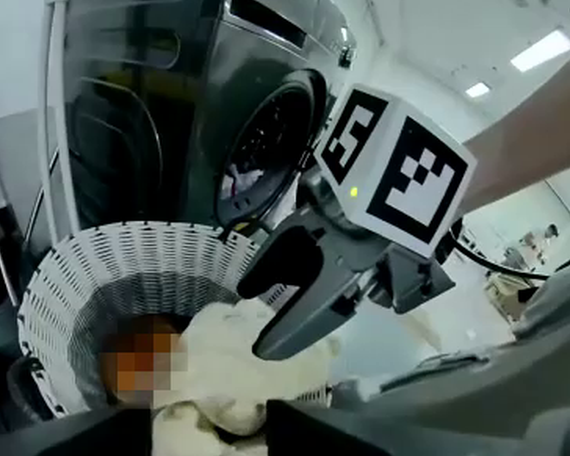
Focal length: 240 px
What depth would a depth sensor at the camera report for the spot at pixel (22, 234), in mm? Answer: Approximately 463 mm.
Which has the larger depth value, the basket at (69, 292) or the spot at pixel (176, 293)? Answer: The spot at pixel (176, 293).
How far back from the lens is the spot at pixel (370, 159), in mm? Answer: Approximately 118 mm.
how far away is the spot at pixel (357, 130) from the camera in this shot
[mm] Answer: Approximately 134 mm.
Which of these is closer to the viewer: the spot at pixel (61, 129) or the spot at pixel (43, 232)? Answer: The spot at pixel (61, 129).
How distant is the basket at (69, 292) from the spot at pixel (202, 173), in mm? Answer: Approximately 302 mm.
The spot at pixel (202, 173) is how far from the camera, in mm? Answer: Approximately 388 mm.
